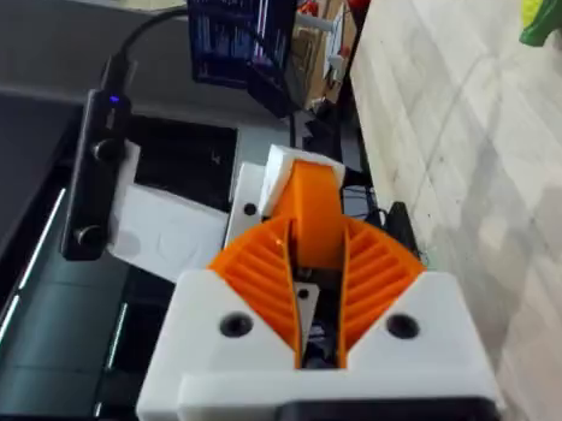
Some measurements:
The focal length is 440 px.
Q: Depth reading at pixel column 333, row 59?
A: About 122.5 cm.
Q: What's the 3D distance pixel column 353, row 27 to pixel column 34, row 319?
A: About 215.7 cm.
Q: Distance between pixel column 80, row 375 and pixel column 333, row 59 please
A: About 197.3 cm.
Q: What distance separates pixel column 538, row 350 from pixel column 508, row 79?
A: About 19.1 cm.
Q: Depth reading at pixel column 34, row 319?
A: About 234.1 cm.
Q: Is pixel column 408, row 408 less than 4.6 cm out from the lens?
A: No.
Q: From this vantage point, how far off is pixel column 538, row 350?
A: About 25.8 cm.
Q: Which is the closer of the two, pixel column 508, row 79 or pixel column 80, row 375?
A: Pixel column 508, row 79.
